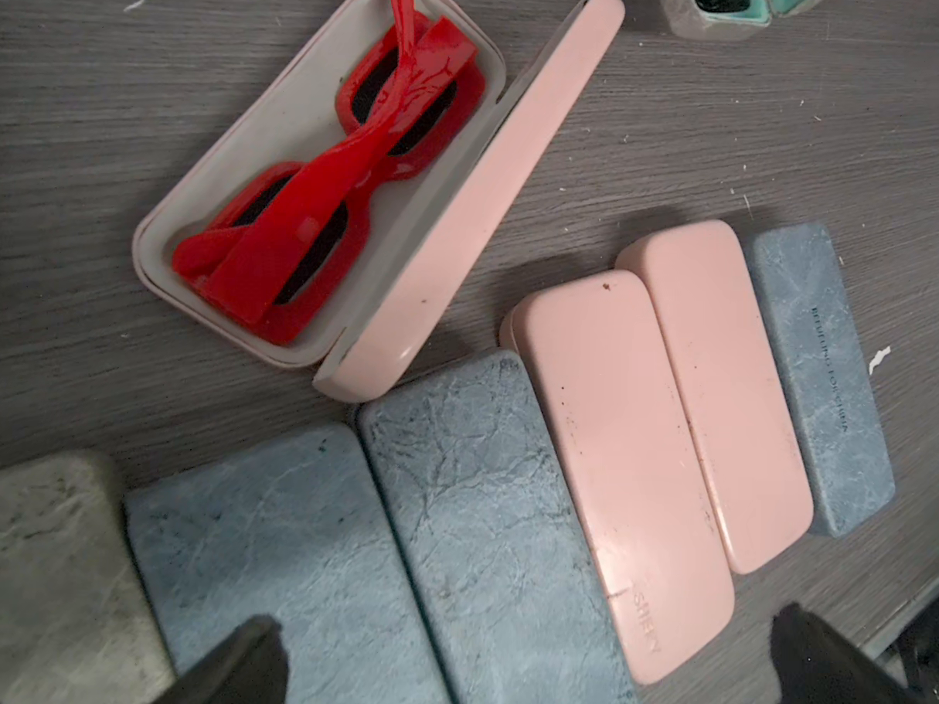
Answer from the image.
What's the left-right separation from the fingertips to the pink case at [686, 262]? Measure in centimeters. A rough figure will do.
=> 8 cm to the right
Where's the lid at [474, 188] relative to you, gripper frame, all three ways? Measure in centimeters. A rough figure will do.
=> 1 cm to the left, 6 cm up, 9 cm forward
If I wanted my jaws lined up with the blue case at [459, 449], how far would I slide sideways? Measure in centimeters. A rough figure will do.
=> 2 cm to the left
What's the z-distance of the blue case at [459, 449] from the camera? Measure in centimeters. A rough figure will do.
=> 19 cm
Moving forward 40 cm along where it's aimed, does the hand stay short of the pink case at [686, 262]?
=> no
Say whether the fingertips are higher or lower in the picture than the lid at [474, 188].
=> lower
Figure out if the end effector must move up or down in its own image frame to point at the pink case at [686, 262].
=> up
